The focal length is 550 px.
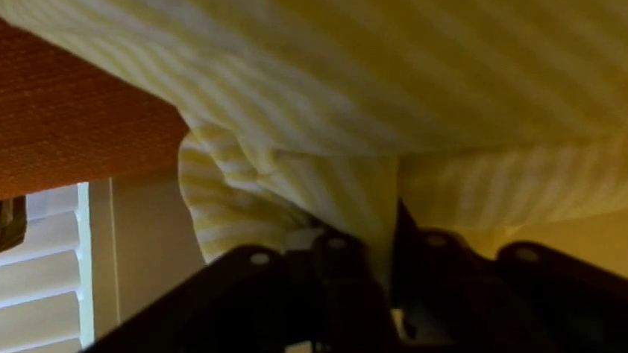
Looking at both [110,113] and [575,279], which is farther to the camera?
[110,113]

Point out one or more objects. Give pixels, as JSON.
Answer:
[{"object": "towel", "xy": [413, 29]}]

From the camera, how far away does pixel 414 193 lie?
0.517ft

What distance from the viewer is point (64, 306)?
0.812ft

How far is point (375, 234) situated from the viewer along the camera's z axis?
0.138 metres

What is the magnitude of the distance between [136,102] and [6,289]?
0.455 feet

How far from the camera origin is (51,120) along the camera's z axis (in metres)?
0.175

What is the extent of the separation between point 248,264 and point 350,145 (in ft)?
0.129

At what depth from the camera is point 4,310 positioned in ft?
0.812

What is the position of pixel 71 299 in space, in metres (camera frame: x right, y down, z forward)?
(-0.113, 0.058, 0.249)

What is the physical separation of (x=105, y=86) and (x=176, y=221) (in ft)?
0.300

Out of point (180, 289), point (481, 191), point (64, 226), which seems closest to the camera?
point (180, 289)

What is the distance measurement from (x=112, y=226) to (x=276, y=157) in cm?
14.2

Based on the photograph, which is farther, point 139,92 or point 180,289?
point 139,92

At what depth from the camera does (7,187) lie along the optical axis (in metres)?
0.198

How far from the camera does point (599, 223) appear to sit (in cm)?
25.3

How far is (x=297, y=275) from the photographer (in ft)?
0.407

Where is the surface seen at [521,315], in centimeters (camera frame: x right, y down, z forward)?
(3.5, 2.4, 9.9)
